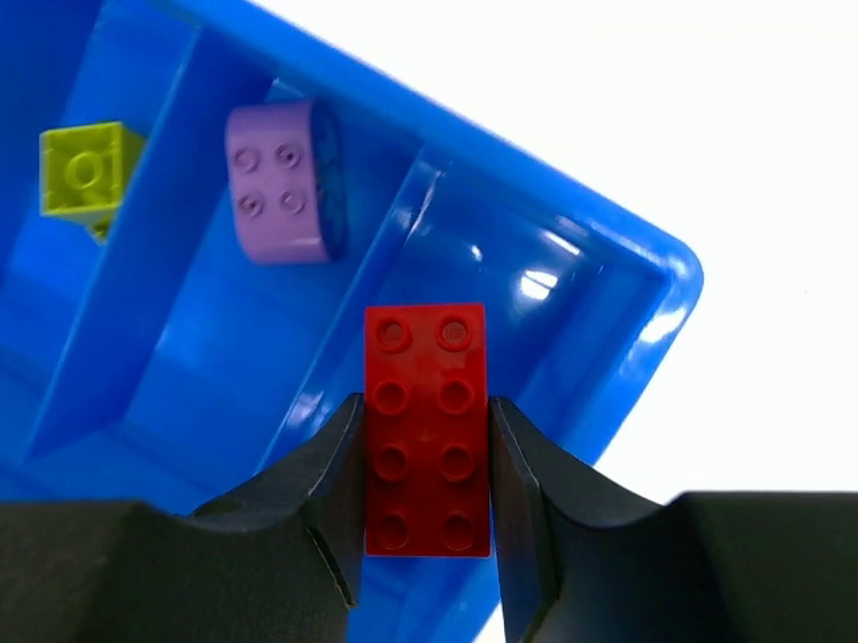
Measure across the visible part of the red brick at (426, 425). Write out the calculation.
Physical size ≈ 6.1 cm
Endpoints: (425, 305), (428, 556)
Size in the image = √((428 − 425)² + (556 − 305)²) = 251 px
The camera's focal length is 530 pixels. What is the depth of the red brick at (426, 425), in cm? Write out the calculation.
Depth = focal length × physical size ÷ size in the image = 530 × 6.1 ÷ 251 = 12.9 cm
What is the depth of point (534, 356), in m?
0.231
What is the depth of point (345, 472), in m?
0.095
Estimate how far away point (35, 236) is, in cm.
24.6
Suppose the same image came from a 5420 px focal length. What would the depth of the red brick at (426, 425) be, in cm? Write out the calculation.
Depth = focal length × physical size ÷ size in the image = 5420 × 6.1 ÷ 251 = 131.7 cm
